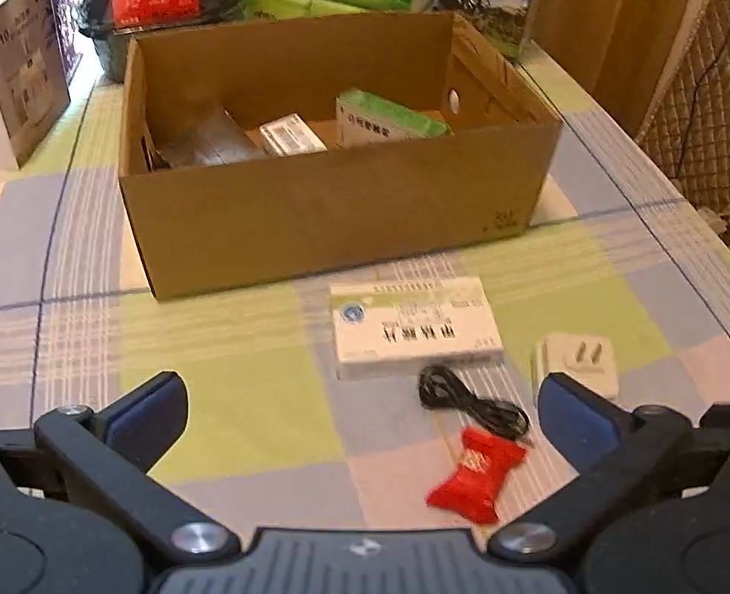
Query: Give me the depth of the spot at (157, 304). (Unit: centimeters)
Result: Roughly 42.8 cm from the viewpoint.
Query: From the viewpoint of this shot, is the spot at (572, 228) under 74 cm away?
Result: yes
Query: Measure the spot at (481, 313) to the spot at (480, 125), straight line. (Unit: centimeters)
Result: 22.5 cm
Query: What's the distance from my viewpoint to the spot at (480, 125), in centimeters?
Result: 54.1 cm, roughly.
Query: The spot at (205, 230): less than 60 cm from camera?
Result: yes
